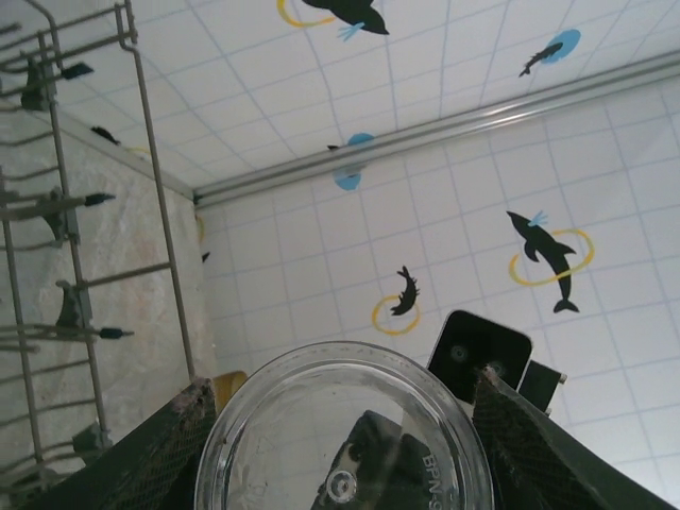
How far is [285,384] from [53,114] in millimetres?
352

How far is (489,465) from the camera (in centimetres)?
8.4

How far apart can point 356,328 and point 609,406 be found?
15.93 inches

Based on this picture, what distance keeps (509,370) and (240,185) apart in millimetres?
647

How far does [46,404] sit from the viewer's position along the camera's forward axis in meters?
0.356

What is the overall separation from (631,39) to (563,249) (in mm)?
315

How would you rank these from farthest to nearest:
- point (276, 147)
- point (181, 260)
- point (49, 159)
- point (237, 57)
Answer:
1. point (276, 147)
2. point (181, 260)
3. point (237, 57)
4. point (49, 159)

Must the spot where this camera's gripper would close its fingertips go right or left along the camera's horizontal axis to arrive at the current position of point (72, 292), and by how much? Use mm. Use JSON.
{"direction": "left", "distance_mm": 204}

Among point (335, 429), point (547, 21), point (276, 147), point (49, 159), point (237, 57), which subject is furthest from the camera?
point (276, 147)

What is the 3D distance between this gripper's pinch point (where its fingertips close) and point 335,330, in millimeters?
630

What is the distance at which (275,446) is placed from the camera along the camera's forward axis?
91mm

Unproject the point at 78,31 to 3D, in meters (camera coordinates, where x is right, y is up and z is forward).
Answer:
(-0.244, 0.211, 0.385)

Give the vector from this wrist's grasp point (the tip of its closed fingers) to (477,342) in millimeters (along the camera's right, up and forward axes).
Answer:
(67, -9, 108)

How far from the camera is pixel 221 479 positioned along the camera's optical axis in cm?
8.5

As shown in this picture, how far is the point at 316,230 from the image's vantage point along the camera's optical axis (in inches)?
29.57

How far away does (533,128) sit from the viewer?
70.1 cm

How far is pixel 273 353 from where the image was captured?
28.79 inches

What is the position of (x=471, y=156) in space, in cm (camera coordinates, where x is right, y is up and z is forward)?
(22.8, 17.3, 71.6)

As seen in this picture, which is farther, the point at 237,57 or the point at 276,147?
the point at 276,147

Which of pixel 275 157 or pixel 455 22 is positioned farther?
pixel 275 157

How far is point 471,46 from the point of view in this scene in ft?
1.750

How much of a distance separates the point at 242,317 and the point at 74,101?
1.376ft

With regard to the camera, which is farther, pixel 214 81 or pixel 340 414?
pixel 214 81

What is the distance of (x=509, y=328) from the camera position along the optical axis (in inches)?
7.98

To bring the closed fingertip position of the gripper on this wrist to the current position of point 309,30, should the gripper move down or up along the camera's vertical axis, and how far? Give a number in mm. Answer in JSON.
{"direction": "up", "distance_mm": 279}

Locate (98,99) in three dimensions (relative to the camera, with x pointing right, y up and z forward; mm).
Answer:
(-281, 184, 481)

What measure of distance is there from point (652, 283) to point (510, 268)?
0.691 feet
